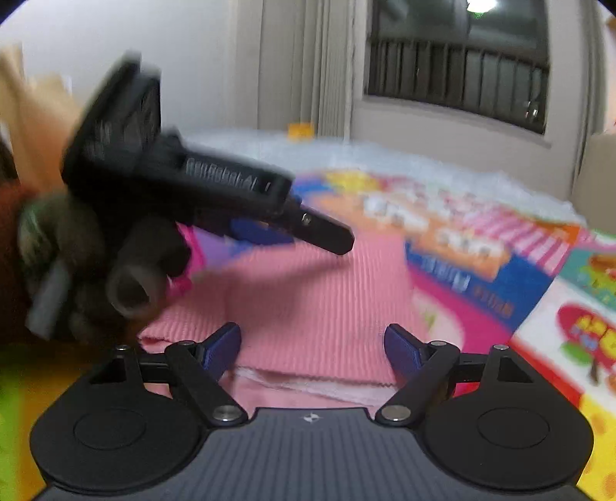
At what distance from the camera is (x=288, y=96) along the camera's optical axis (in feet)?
6.645

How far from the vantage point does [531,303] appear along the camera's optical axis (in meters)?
0.256

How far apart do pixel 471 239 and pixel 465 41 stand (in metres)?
1.973

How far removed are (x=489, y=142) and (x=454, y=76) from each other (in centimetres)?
55.4

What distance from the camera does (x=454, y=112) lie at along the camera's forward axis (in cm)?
160.1

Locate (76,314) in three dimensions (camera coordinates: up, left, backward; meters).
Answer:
(-0.029, 0.141, -0.126)

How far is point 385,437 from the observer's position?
4.9cm

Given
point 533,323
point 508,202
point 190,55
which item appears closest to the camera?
point 533,323

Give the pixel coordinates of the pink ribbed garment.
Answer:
(308,292)

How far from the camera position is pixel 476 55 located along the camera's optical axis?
1.370 meters

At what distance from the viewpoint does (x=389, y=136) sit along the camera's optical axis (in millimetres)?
1949

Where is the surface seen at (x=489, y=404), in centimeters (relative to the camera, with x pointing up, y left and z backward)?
(-3.3, -4.1, -5.2)

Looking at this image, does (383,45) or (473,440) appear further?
(383,45)

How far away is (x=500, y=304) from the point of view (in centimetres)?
25.3

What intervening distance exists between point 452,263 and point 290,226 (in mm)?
252

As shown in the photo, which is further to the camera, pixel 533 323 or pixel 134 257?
pixel 533 323

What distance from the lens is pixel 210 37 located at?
52.00 inches

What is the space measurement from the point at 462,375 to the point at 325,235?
104mm
